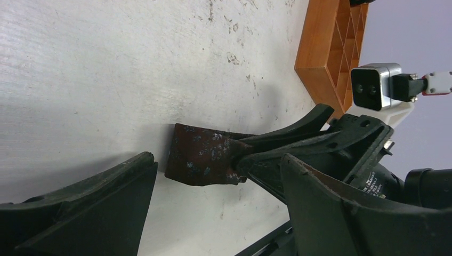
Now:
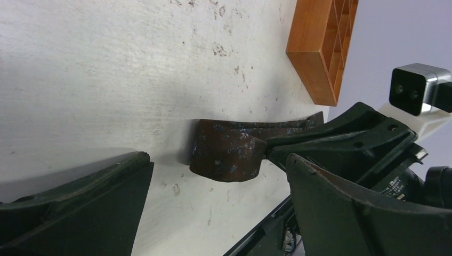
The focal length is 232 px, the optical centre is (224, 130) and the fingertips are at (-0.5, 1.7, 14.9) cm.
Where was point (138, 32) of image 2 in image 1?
[169, 37]
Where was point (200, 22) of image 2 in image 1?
[217, 34]
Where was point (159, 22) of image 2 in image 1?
[184, 30]
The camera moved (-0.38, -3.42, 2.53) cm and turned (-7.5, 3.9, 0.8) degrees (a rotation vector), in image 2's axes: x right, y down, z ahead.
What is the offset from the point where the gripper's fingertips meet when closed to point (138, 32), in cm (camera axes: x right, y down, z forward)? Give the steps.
Match in image 1: (169, 37)
Lens distortion: small
Without the rotation = (169, 37) rotated by (7.5, -3.9, -0.8) degrees = (146, -2)
Disparity in y = -2 - 32 = -34 px
Pixels from centre = -2 - 130 = -132 px
Depth = (focal length × move down - pixels from centre × move ahead) / disparity = (232 × (-3.42) - (-132) × 2.53) / (-34) = (-793.44 - (-333.96)) / (-34) = -459.48 / (-34) = 13.5 cm
Right of the camera = (x - centre x) × depth / focal length = (138 - 224) × 13.5 / 232 = -5.0 cm
Down from the camera = (y - centre y) × depth / focal length = (32 - 130) × 13.5 / 232 = -5.7 cm
From the fingertips = (right, down, depth) - fingertips = (-5.0, -5.7, 13.5) - (-0.5, 1.7, 14.9) = (-4.5, -7.4, -1.4) cm
Between the fingers? no
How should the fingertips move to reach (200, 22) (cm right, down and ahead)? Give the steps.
Match in image 1: (217, 34)
Lens distortion: small
Without the rotation = (217, 34) rotated by (7.5, -3.9, -0.8) degrees = (198, -4)
Disparity in y = -4 - 22 = -26 px
Pixels from centre = -4 - 130 = -134 px
Depth = (focal length × move down - pixels from centre × move ahead) / disparity = (232 × (-3.42) - (-134) × 2.53) / (-26) = (-793.44 - (-339.02)) / (-26) = -454.42 / (-26) = 17.5 cm
Right of the camera ≈ -1.8 cm
Down from the camera ≈ -8.3 cm
From the fingertips = (right, down, depth) - fingertips = (-1.8, -8.3, 17.5) - (-0.5, 1.7, 14.9) = (-1.3, -10.0, 2.6) cm
Between the fingers? no
